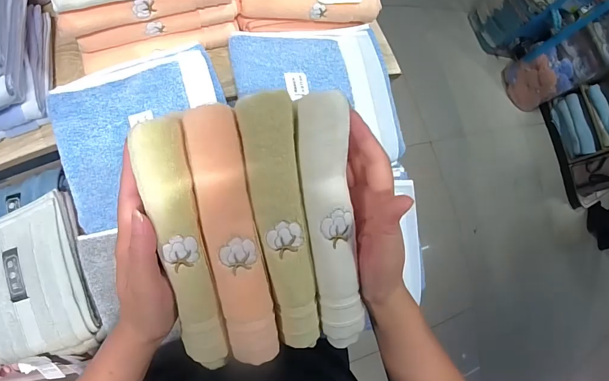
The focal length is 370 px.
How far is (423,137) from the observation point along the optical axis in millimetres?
1780

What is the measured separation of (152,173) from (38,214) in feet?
0.799

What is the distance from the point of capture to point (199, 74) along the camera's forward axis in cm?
37.4

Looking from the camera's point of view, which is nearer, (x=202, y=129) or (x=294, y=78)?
(x=202, y=129)

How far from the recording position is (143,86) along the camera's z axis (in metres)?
0.351

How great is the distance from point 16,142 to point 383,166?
395mm

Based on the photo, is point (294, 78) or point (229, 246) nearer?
point (229, 246)

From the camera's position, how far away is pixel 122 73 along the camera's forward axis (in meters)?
0.354

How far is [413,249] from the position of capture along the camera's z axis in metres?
0.439

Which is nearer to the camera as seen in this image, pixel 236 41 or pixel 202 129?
pixel 202 129

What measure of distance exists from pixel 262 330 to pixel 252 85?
0.824 ft

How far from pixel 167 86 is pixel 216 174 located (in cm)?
18.9

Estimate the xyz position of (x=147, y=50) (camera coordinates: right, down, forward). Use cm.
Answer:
(-16.7, -16.3, 36.9)

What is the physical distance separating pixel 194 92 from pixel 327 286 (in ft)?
0.806

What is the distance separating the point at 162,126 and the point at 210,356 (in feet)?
0.559

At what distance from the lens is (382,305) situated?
0.906ft

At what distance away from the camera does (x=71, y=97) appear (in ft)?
1.079

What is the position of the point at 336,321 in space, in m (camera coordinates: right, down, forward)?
(0.025, 0.093, 0.256)

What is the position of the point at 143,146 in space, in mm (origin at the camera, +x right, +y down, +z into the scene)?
(-94, -28, 204)

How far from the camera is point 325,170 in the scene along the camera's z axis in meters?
0.236

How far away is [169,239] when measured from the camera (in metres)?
0.221
